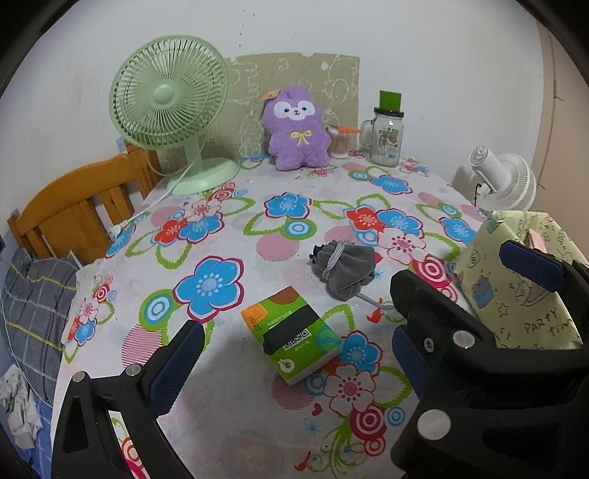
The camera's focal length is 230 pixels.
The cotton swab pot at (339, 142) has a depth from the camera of 489 mm.
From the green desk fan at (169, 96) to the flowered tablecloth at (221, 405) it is 406 mm.
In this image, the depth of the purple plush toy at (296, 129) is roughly 420 mm.
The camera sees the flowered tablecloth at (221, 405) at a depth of 143 mm.
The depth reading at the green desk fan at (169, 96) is 244 mm.
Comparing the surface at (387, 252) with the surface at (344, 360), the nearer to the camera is the surface at (344, 360).
